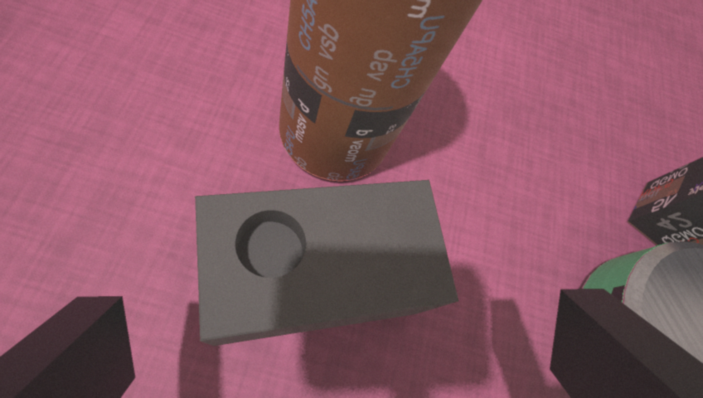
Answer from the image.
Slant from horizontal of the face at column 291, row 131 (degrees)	90 degrees
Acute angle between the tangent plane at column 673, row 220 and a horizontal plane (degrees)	90 degrees
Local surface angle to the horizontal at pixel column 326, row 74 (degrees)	90 degrees
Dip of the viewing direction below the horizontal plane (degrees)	65 degrees
